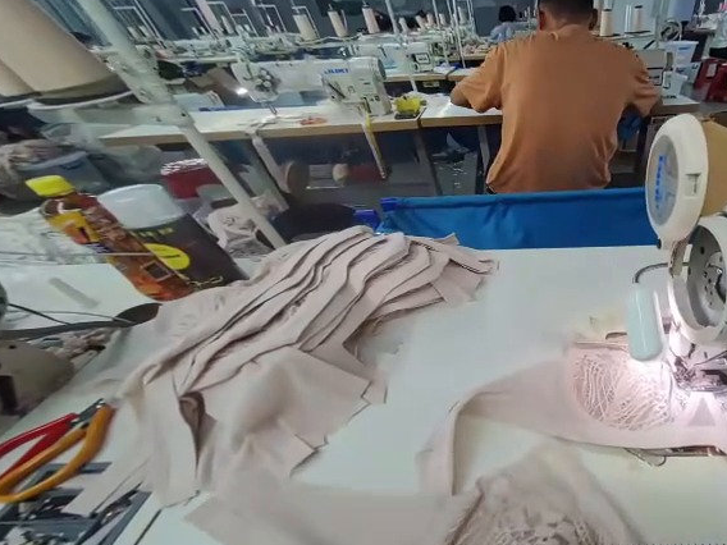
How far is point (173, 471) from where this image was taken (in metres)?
0.432

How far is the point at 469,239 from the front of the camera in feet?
2.940

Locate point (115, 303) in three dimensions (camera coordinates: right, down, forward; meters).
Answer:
(-0.335, 0.068, 0.790)

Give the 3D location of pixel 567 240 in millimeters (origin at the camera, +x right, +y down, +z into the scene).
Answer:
(445, -107, 843)

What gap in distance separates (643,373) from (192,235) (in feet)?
1.888

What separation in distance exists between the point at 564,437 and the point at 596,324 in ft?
0.607

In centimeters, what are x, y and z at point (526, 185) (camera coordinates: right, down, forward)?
(47.9, -36.6, 119.3)

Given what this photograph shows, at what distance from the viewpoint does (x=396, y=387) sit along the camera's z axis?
434mm

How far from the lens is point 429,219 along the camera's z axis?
87.8cm

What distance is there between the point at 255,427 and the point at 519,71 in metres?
1.222

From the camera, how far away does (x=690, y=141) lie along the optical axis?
0.652 ft

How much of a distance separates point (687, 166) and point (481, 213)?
67.5cm

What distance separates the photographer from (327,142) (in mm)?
1892

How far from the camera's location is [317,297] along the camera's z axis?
48.4cm

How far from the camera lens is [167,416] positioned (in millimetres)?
469

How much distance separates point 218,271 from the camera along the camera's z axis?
68.4cm

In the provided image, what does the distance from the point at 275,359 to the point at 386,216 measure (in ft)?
1.787
